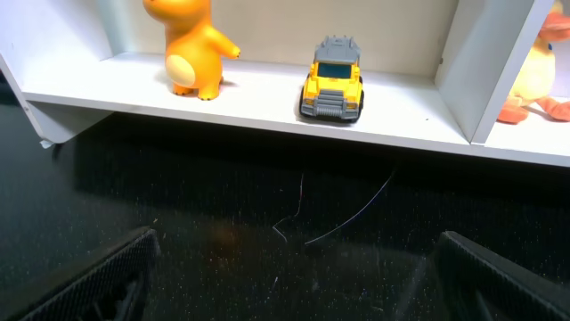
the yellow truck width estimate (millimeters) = 51
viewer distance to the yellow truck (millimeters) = 269
